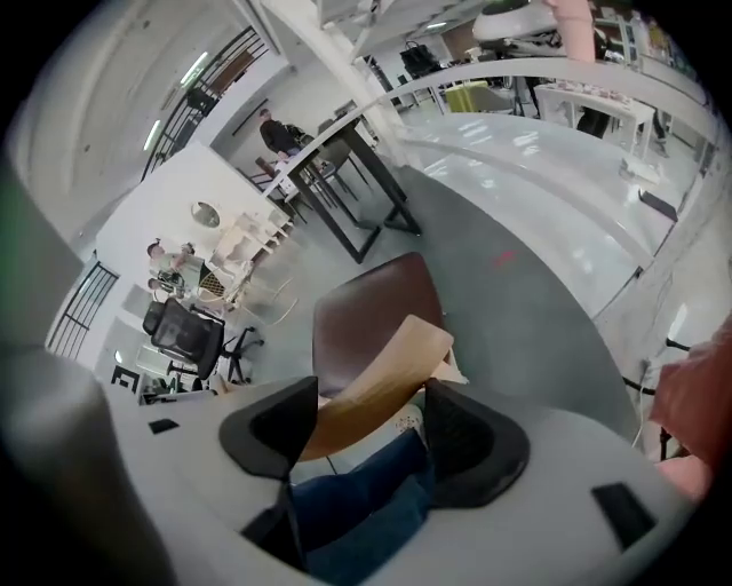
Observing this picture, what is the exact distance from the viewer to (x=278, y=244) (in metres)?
2.519

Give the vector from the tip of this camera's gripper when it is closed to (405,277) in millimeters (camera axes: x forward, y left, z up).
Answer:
(329, -104, 97)

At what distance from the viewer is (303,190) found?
2.571 feet

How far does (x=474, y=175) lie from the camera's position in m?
1.022

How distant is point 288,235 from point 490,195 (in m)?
2.558

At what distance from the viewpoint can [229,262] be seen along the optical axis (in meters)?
2.672

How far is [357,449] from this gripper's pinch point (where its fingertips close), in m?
0.857

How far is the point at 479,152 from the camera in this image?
586 mm

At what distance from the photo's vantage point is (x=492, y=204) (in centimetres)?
85.4

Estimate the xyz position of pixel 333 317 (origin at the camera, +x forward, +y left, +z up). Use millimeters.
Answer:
(509, 102, -69)

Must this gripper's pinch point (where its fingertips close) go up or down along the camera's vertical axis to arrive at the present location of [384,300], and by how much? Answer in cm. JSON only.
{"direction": "up", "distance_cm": 3.8}

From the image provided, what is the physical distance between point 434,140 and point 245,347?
2.263m

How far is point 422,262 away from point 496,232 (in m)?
0.657

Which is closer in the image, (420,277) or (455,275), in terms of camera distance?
(420,277)

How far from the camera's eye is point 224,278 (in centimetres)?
271.9

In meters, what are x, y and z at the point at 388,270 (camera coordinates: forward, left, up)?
(0.478, -0.058, 0.067)

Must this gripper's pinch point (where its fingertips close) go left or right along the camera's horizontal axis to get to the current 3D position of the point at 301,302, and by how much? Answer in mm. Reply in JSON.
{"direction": "left", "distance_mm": 552}

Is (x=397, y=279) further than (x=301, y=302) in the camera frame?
No

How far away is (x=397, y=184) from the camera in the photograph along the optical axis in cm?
113.9

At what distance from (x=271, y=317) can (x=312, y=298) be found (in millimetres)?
610

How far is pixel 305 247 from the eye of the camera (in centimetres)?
185.7

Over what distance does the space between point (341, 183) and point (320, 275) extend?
0.981 meters

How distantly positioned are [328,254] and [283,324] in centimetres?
74.2

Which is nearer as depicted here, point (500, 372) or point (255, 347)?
point (500, 372)

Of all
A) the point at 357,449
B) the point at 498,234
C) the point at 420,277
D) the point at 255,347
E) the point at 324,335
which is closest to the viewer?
the point at 420,277

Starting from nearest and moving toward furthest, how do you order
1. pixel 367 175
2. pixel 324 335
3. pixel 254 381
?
pixel 324 335, pixel 254 381, pixel 367 175

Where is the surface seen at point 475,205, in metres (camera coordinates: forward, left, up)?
(0.895, -0.663, 0.549)
